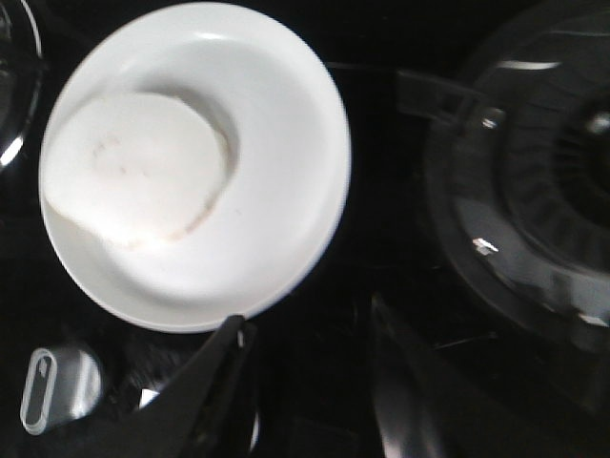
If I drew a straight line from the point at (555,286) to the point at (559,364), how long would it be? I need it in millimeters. 40 millimeters
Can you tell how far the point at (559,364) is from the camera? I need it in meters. 0.232 meters
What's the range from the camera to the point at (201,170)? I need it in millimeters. 277 millimeters
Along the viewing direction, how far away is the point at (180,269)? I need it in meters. 0.274 meters
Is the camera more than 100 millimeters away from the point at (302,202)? Yes
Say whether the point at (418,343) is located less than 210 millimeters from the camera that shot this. Yes
